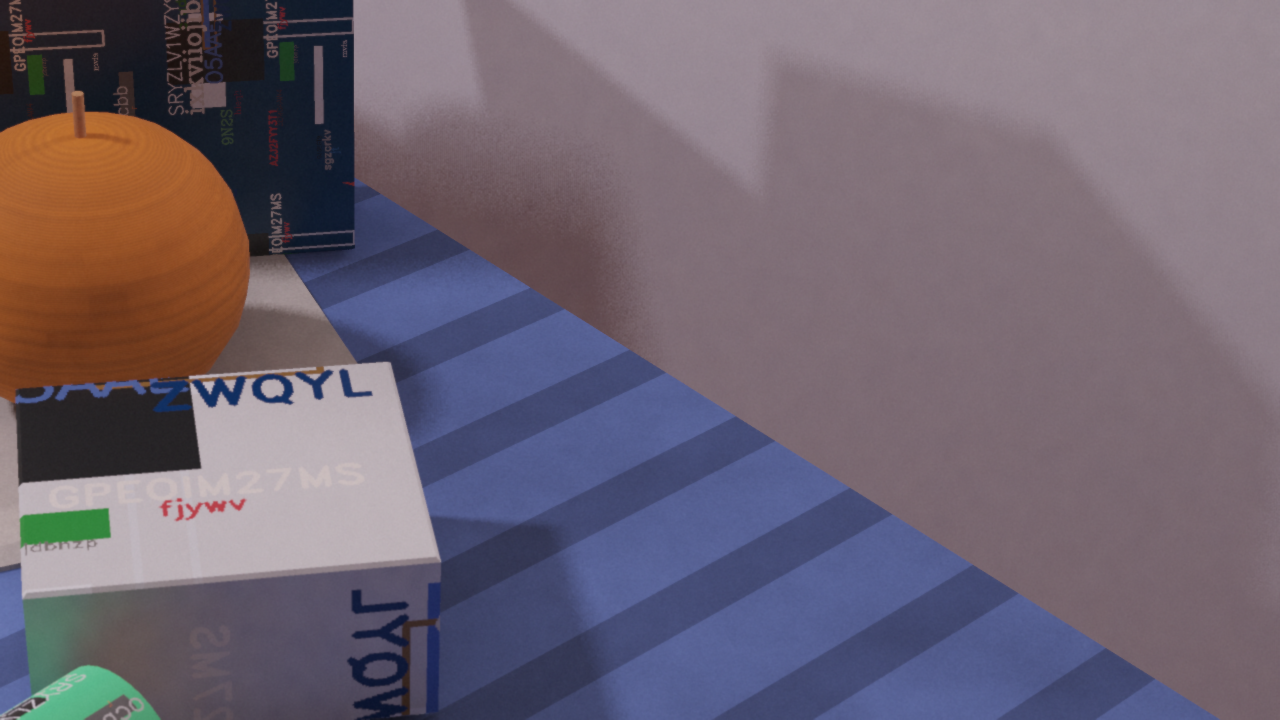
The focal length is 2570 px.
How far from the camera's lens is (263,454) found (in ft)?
1.667

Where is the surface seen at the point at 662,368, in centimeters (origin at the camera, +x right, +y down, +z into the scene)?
(1.0, 0.4, 110.5)

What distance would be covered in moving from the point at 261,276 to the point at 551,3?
1.508 ft

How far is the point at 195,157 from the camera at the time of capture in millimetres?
569

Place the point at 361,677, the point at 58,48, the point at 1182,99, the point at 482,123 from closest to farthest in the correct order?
the point at 361,677 < the point at 58,48 < the point at 1182,99 < the point at 482,123

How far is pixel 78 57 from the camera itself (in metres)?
0.604

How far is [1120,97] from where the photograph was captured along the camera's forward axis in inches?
34.13

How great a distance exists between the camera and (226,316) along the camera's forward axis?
0.566m

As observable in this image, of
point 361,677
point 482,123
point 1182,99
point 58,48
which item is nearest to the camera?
point 361,677

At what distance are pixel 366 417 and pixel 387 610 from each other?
1.96 inches

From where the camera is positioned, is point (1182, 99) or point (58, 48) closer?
point (58, 48)

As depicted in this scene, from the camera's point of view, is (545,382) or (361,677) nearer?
(361,677)

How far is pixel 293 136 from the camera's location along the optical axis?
2.062 feet

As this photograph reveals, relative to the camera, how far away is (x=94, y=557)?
1.566 ft

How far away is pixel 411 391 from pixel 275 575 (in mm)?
129

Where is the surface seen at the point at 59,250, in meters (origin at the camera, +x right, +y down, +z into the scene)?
(-0.122, -0.023, 0.540)

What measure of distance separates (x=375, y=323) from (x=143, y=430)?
12.0 cm

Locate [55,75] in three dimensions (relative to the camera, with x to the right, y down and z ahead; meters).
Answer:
(-0.138, -0.067, 0.605)

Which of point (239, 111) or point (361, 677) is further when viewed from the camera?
point (239, 111)

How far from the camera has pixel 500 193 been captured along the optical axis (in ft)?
3.767

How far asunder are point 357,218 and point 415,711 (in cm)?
19.7

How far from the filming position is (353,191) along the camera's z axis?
64.1 cm

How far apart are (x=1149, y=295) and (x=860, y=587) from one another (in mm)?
370
